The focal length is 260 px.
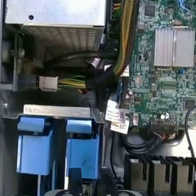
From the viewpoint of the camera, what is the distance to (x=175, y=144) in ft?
1.088

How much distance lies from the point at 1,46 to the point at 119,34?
11.2 cm

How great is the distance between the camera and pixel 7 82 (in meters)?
0.175

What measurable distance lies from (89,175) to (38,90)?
0.089 meters

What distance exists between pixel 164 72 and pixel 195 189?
13.1cm

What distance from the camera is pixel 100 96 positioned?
267mm

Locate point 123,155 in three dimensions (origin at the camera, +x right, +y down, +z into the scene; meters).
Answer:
(0.030, 0.069, 0.317)

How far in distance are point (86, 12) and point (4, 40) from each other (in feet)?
0.183

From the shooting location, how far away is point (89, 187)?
18.1 centimetres

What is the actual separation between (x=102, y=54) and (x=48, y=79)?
52 millimetres

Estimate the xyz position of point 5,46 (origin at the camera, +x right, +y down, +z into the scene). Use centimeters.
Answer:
(-6.1, -3.4, 16.7)

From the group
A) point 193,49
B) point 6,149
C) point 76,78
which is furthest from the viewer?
point 193,49

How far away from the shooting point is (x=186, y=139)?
333 millimetres

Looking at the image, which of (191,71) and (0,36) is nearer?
(0,36)

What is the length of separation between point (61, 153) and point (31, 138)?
0.161 ft

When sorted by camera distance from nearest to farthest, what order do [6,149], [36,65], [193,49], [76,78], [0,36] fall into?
[0,36], [6,149], [36,65], [76,78], [193,49]

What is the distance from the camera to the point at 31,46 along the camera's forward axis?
0.199m

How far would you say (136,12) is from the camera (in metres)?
0.229

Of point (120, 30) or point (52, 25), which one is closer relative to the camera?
point (52, 25)

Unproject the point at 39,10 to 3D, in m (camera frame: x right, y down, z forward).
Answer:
(-0.036, -0.054, 0.159)

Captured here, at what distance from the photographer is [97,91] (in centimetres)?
27.0

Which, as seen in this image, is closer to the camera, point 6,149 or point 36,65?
point 6,149

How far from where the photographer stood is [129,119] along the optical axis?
1.027 feet
